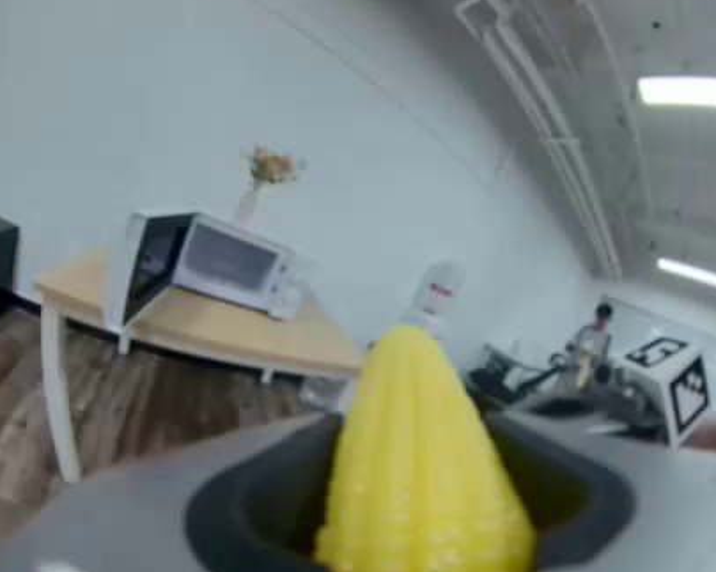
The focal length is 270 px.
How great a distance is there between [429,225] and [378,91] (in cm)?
106.0

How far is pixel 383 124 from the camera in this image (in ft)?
5.336

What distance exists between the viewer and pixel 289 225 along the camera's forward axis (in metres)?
1.599

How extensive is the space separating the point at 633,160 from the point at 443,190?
7.897 feet

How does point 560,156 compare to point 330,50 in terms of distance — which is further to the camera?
point 560,156

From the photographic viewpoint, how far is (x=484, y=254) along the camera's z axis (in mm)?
2434

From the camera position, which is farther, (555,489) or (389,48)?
(389,48)

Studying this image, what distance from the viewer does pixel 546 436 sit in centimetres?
7.0

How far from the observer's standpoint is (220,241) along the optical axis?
86.2 cm

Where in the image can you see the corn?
(420,503)

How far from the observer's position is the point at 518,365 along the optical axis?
2695 millimetres

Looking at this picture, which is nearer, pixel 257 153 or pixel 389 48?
pixel 257 153

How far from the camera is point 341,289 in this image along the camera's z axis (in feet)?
6.201

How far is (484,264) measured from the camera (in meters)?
2.478

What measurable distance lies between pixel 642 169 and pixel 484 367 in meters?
2.734

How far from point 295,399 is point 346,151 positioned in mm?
1623

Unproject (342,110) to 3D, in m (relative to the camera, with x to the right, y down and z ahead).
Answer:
(-0.127, -1.079, 1.495)

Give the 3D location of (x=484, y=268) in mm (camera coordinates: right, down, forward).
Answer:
(1274, -181, 2497)
